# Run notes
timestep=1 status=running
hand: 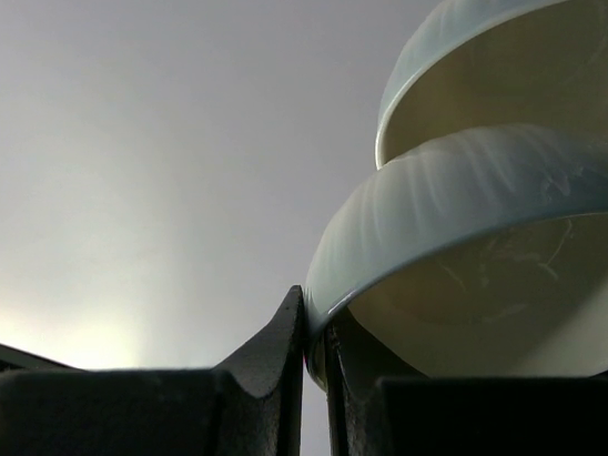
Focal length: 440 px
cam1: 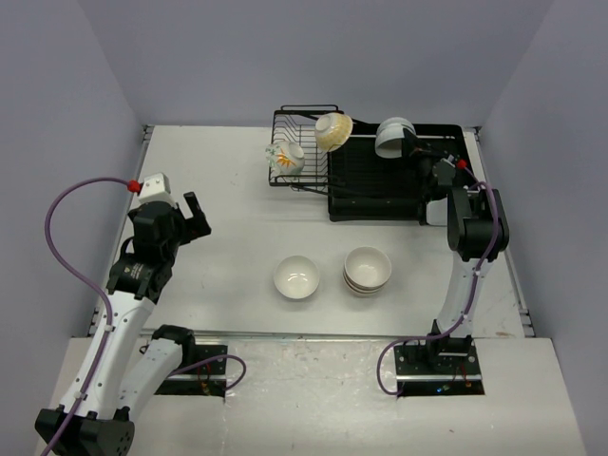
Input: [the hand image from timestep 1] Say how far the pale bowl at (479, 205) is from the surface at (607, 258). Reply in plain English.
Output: Between the pale bowl at (479, 205) and the surface at (607, 258), the distance is 3.2 in.
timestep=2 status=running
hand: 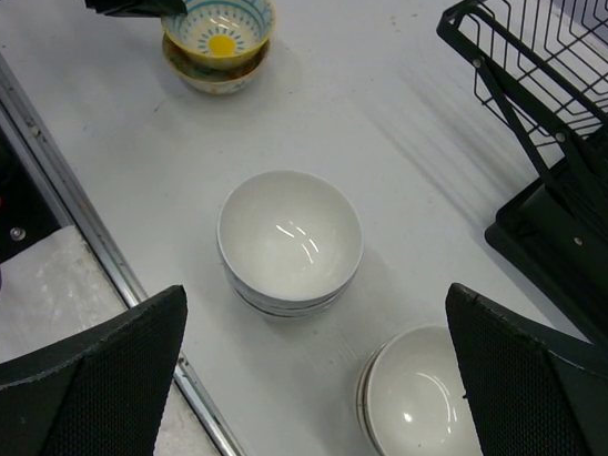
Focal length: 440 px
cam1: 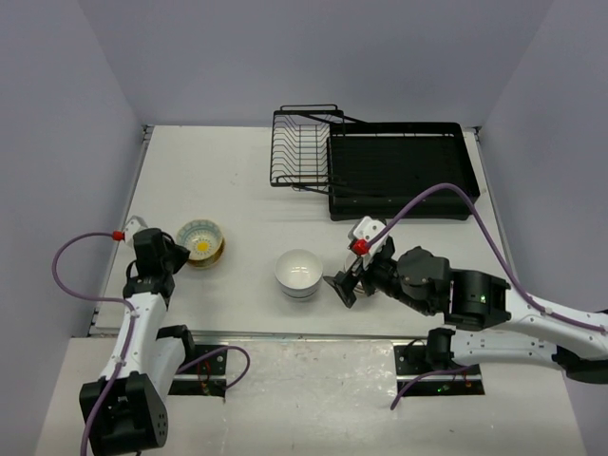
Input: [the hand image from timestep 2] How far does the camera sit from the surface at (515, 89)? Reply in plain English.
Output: Looking through the camera, the surface at (515, 89) is about 14.2 in away.
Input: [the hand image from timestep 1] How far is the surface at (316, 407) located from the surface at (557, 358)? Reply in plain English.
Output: Measured in 3D, the distance from the surface at (316, 407) to the surface at (557, 358) is 33.4 in.
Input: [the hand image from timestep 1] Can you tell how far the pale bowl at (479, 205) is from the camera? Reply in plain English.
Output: The pale bowl at (479, 205) is at a depth of 3.7 in.
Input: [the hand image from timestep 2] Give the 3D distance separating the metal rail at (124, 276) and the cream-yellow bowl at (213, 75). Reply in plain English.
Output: The direct distance between the metal rail at (124, 276) and the cream-yellow bowl at (213, 75) works out to 9.5 in.
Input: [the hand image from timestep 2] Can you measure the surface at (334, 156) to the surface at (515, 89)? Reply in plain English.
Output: distance from the surface at (334, 156) to the surface at (515, 89) is roughly 8.2 in
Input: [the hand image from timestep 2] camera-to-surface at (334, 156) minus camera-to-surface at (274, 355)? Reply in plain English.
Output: Compared with the surface at (274, 355), the surface at (334, 156) is farther from the lens by 3.7 in.
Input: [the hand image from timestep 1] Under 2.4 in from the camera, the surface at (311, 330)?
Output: nope
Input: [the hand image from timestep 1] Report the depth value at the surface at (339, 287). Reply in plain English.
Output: The surface at (339, 287) is at a depth of 4.3 in.
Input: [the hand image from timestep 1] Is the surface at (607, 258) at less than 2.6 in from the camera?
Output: nope
